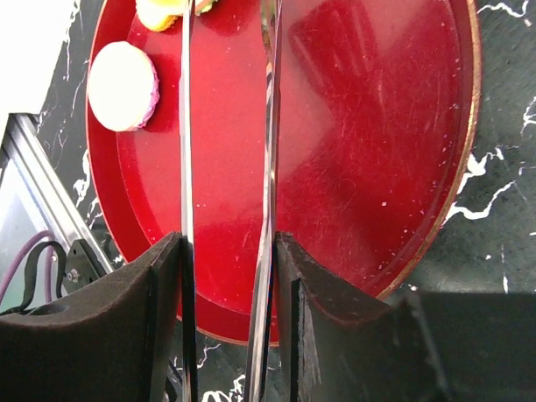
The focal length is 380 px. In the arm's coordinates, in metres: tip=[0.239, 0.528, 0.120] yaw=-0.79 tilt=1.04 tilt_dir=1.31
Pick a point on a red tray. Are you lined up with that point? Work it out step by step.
Red tray: pixel (381, 52)
Spot straight below the gripper: (334, 220)
Offset right in the picture ~ 0.028 m
Offset up in the picture ~ 0.089 m
Picture right, in the arm's axes = (cos(yaw), sin(yaw)) = (cos(-0.79), sin(-0.79)) = (0.704, -0.710)
Picture up, in the arm's axes = (-sin(yaw), cos(yaw)) = (0.710, 0.704)
Move = offset right * picture right + offset up * picture up = 0.028 * (0.704, -0.710) + 0.089 * (0.710, 0.704) = (0.083, 0.043) m
New position = tip + move = (0.239, 0.528) + (0.083, 0.043) = (0.322, 0.571) m
Distance to move = sqrt(0.083**2 + 0.043**2) = 0.093 m
Lined up (within 0.02 m)? 0.093 >= 0.02, so no
